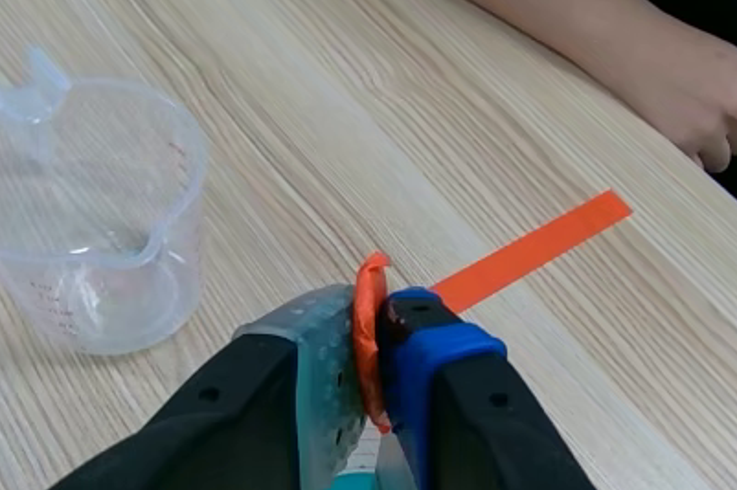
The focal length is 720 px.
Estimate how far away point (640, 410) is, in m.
0.344
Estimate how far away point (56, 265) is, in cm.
24.5
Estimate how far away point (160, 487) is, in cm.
7.0
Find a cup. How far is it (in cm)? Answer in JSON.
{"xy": [87, 215], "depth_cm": 34.7}
